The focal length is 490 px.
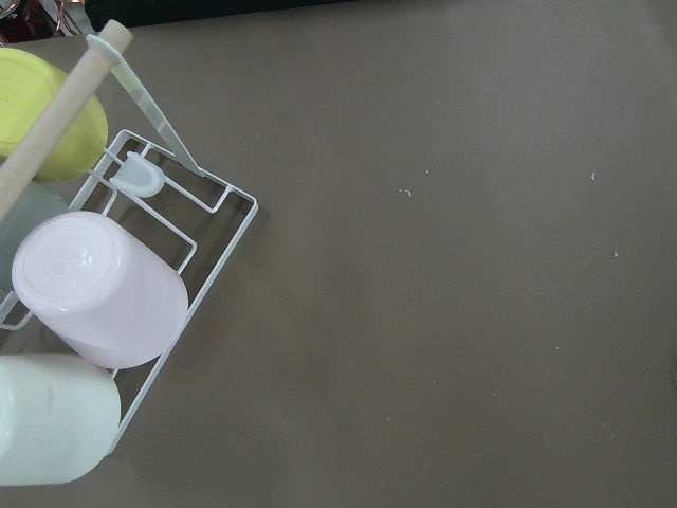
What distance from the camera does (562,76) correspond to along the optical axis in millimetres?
451

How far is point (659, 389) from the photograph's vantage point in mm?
396

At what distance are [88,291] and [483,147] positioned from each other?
0.34m

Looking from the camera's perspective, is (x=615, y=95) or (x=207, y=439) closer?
(x=207, y=439)

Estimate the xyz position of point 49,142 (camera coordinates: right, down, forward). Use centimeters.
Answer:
(-14.4, -5.7, 24.4)

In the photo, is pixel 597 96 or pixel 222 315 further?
pixel 597 96

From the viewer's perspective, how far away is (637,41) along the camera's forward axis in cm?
46.1

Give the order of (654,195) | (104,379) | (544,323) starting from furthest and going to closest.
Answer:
(654,195)
(544,323)
(104,379)

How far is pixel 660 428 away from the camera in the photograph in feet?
1.28

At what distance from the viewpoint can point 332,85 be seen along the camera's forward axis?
442 millimetres

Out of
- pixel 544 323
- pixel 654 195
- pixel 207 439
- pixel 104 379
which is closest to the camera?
pixel 104 379

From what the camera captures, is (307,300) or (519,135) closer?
(307,300)

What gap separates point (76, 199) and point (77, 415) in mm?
207

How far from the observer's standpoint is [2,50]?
257 mm

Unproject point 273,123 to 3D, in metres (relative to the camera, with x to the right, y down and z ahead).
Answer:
(-0.058, -0.118, 0.433)

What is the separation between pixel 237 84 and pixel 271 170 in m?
0.09

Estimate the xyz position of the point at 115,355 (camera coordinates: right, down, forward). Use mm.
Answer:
(-127, 56, 281)

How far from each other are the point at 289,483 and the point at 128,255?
0.22 meters

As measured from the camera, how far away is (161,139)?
425mm

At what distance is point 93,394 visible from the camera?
0.927ft

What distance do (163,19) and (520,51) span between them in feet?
1.08

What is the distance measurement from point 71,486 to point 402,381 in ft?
0.86

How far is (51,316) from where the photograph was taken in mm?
239
